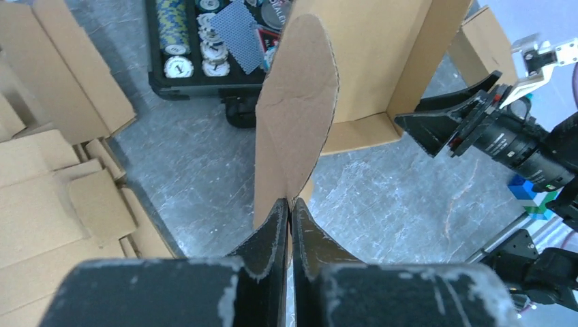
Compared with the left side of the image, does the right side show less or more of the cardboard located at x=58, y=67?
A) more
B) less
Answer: B)
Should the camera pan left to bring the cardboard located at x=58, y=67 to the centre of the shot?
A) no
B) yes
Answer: B)
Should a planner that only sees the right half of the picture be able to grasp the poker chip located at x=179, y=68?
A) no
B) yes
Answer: A)
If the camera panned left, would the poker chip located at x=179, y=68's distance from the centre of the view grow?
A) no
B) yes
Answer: A)
